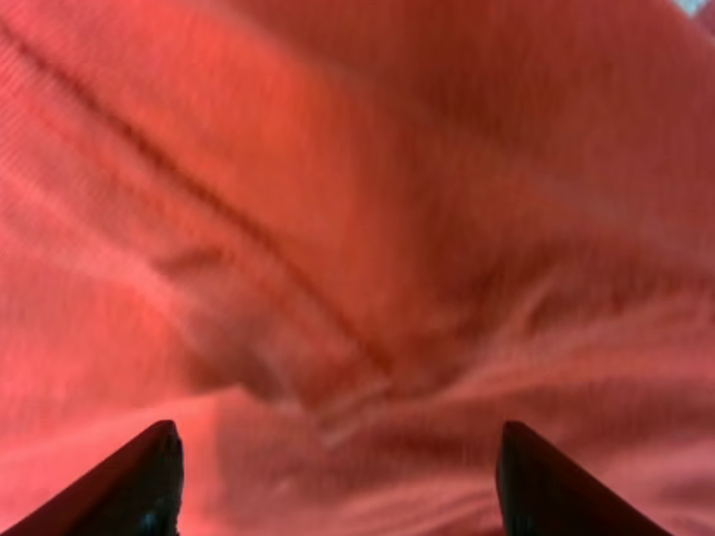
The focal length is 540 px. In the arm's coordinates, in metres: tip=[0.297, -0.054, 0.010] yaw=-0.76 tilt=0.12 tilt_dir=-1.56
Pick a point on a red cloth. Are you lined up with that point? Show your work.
Red cloth: at (340, 208)
Going straight down, the gripper lands at: (333, 384)
Error right in the image: about 0.002 m
Error up in the image: about 0.037 m
Image right, in the arm's axes = (cos(yaw), sin(yaw)) = (cos(-0.76), sin(-0.76)) = (0.725, -0.689)
Image up, in the arm's axes = (-sin(yaw), cos(yaw)) = (0.689, 0.725)
Move = error right * image right + error up * image up = 0.002 * (0.725, -0.689) + 0.037 * (0.689, 0.725) = (0.027, 0.025) m
New position = tip + move = (0.297, -0.054) + (0.027, 0.025) = (0.324, -0.029) m
Length of the move = sqrt(0.027^2 + 0.025^2) = 0.037 m
Lined up (within 0.02 m)? 0.037 >= 0.02, so no
